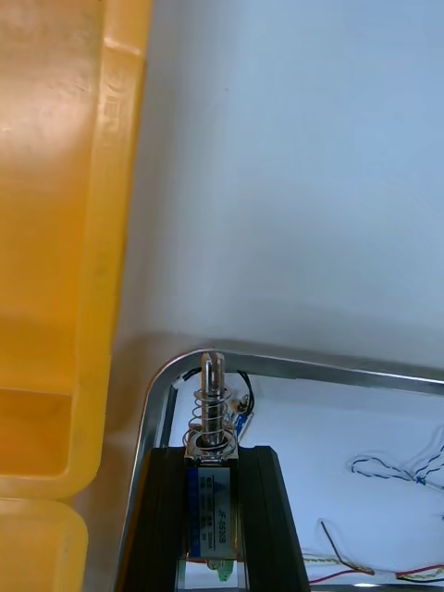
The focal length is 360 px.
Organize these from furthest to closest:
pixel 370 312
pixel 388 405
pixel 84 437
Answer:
pixel 388 405, pixel 370 312, pixel 84 437

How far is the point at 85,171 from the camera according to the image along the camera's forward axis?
0.20m

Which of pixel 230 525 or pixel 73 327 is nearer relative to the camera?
pixel 230 525

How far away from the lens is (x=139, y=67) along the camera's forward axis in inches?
5.33

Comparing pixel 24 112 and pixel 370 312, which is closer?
pixel 24 112

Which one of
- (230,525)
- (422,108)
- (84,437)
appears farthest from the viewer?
(422,108)

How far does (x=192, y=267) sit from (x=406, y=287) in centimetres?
15.0

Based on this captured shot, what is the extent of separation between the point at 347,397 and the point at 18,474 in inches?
8.59

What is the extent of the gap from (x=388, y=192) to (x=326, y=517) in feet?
0.87

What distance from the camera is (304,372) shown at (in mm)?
225

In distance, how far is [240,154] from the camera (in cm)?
21.4

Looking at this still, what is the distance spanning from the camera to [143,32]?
133 millimetres

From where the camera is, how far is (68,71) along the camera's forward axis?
0.623 ft

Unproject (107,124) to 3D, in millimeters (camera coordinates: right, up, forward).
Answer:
(-41, 63, 140)

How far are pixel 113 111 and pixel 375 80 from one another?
0.16 m

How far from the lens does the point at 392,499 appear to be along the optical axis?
30.8 cm

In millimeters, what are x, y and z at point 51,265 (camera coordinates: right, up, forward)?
(-97, 13, 218)

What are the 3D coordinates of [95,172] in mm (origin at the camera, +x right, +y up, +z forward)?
(-47, 46, 145)

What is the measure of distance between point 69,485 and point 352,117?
0.26 meters

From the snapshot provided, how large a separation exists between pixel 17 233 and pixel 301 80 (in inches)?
7.33

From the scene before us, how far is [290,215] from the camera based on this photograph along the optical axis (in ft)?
0.75

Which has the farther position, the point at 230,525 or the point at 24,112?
the point at 24,112

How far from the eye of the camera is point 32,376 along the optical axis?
0.24m
